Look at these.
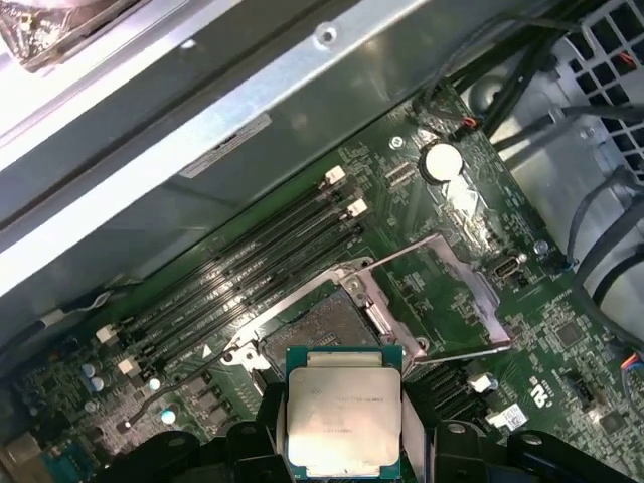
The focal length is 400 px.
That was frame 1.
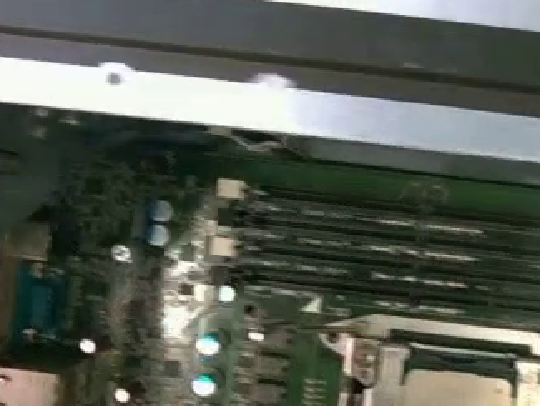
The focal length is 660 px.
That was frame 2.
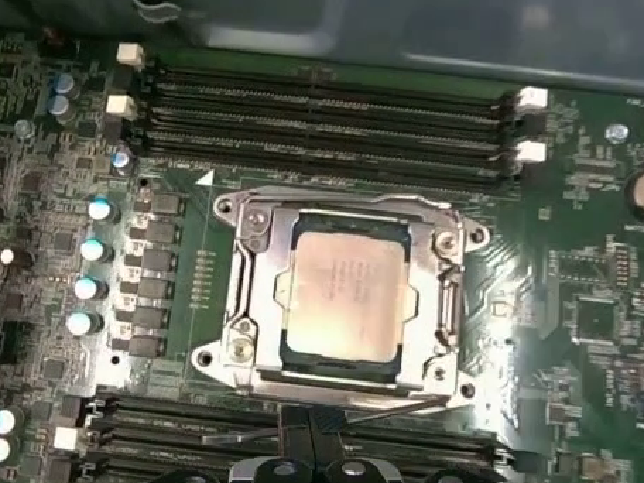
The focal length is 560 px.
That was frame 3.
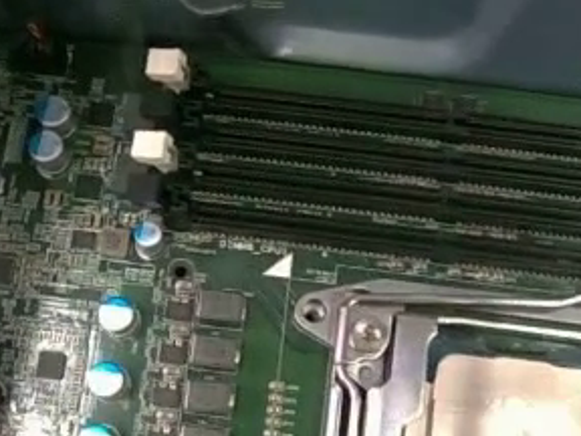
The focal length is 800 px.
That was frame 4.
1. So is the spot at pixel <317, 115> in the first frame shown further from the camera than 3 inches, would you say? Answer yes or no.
yes
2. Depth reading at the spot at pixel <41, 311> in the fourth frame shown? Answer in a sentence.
From the lens, the spot at pixel <41, 311> in the fourth frame shown is about 7.3 inches away.
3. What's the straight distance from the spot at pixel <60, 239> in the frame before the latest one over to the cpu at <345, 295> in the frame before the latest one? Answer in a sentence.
In the real scene, the spot at pixel <60, 239> in the frame before the latest one and the cpu at <345, 295> in the frame before the latest one are separated by 4.3 inches, point to point.
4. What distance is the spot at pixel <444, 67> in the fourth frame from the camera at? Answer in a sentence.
The spot at pixel <444, 67> in the fourth frame is at a depth of 8.3 inches.
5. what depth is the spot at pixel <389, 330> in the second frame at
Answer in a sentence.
The depth of the spot at pixel <389, 330> in the second frame is 9.5 inches.
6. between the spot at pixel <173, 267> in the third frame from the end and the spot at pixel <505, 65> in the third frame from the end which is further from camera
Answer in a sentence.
Of the spot at pixel <173, 267> in the third frame from the end and the spot at pixel <505, 65> in the third frame from the end, the camera is farther from the spot at pixel <173, 267> in the third frame from the end.
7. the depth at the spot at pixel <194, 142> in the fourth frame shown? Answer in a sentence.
Measured from the camera, the spot at pixel <194, 142> in the fourth frame shown is 7.6 inches away.
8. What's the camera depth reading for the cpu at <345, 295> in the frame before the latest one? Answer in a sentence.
The range from the camera to the cpu at <345, 295> in the frame before the latest one is 7.9 inches.
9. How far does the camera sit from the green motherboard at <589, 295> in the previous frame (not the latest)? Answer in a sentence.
The distance from the camera to the green motherboard at <589, 295> in the previous frame (not the latest) is 8.6 inches.
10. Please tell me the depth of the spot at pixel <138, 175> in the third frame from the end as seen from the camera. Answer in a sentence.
Seen from the camera, the spot at pixel <138, 175> in the third frame from the end lies at a depth of 10.2 inches.
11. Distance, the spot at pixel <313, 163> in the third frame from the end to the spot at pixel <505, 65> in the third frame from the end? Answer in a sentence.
A straight line from the spot at pixel <313, 163> in the third frame from the end to the spot at pixel <505, 65> in the third frame from the end would be 6.2 inches long.
